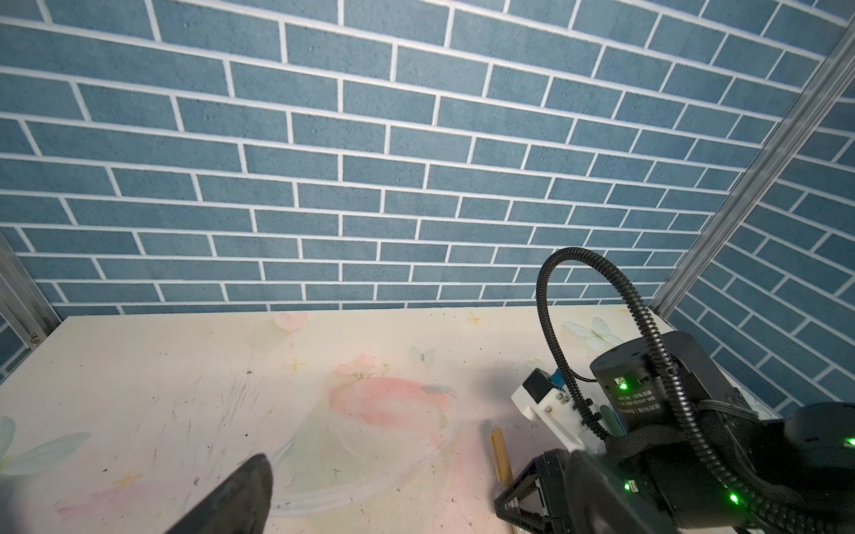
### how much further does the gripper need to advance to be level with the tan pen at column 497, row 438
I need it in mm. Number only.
191

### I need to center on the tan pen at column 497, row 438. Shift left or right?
right

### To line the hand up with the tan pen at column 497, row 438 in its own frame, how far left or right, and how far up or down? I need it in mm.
103 to the right, 228 down

